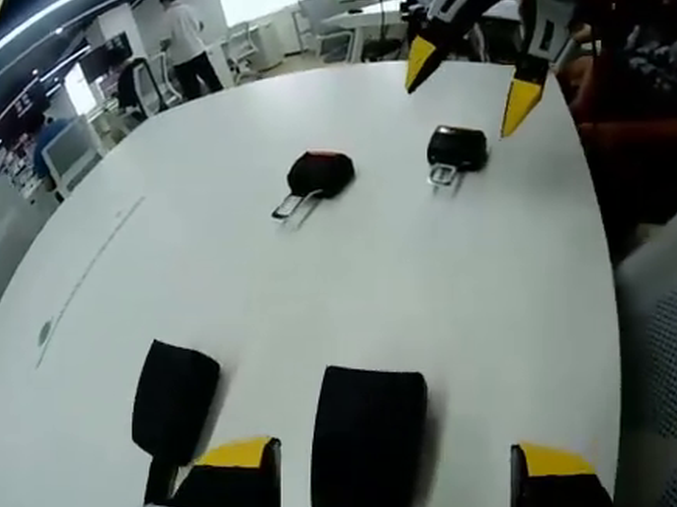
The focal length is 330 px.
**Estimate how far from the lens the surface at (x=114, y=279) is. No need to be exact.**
0.30 metres.

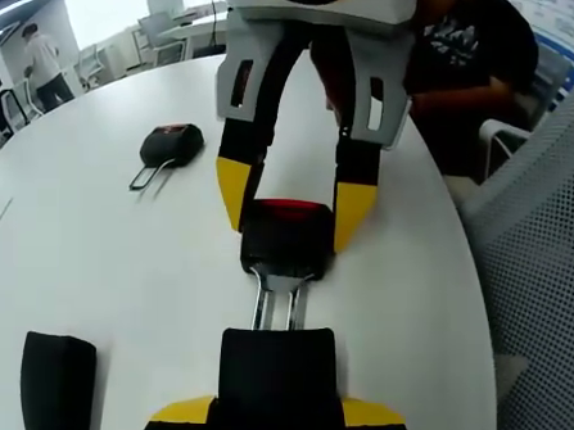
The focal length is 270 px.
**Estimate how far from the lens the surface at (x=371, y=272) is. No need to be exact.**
0.15 metres.

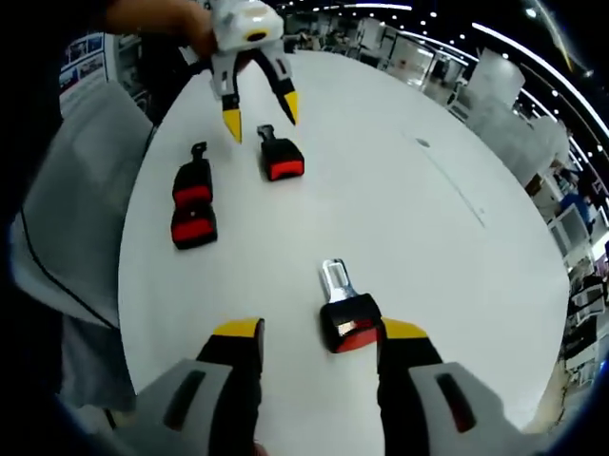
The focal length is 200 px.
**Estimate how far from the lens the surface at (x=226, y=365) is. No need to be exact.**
0.06 metres.

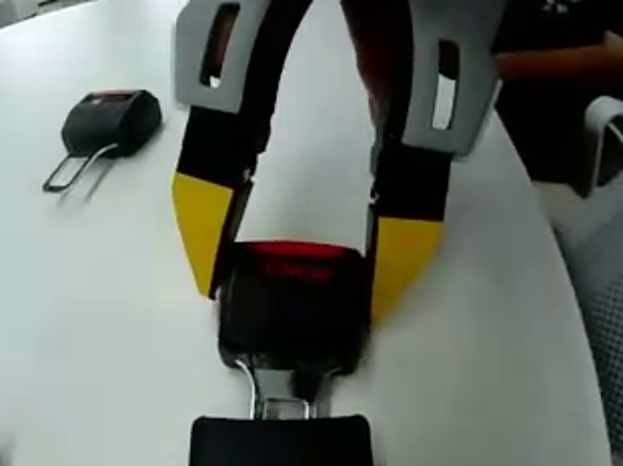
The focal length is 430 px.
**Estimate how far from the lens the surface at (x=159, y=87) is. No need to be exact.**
0.28 metres.

